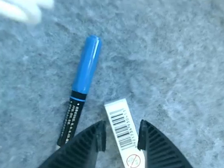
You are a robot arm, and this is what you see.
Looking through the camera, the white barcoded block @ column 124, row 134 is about 13.7 centimeters away.
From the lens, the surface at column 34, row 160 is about 14.6 centimeters away.
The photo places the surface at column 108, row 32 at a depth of 14.2 centimeters.
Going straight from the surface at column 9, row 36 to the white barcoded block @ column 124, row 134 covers 10.9 centimeters.
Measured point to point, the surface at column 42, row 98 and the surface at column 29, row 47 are 3.9 centimeters apart.
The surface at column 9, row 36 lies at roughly 14.1 centimeters from the camera.
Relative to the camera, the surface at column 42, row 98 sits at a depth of 14.3 centimeters.
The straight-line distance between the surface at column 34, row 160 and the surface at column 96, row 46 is 9.8 centimeters.
